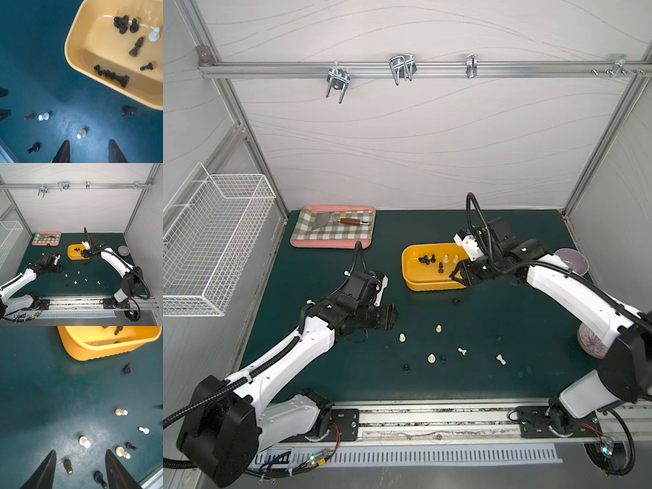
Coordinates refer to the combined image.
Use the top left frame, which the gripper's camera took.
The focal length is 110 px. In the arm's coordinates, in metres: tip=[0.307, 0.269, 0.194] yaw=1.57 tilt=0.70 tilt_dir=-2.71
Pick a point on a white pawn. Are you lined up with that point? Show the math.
White pawn: at (82, 133)
Where the gripper would land if lowered straight down: (111, 119)
Offset right in the picture ≈ -0.069 m
Offset up in the picture ≈ -0.033 m
Picture right, in the arm's axes = (cos(yaw), sin(yaw)) = (cos(1.57), sin(1.57)) = (0.001, 1.000)
Picture up, in the arm's axes = (-sin(yaw), cos(yaw)) = (-1.000, 0.001)
Move = offset right × picture right + offset up × picture up = -0.069 × (0.001, 1.000) + (-0.033) × (-1.000, 0.001) = (0.033, -0.069) m
New position = tip + move = (0.307, 0.269) + (0.033, -0.069) = (0.340, 0.200) m
Length of the move = √(0.033² + (-0.069)²) = 0.076 m
Lined up (within 0.02 m)? 0.076 ≥ 0.02, so no
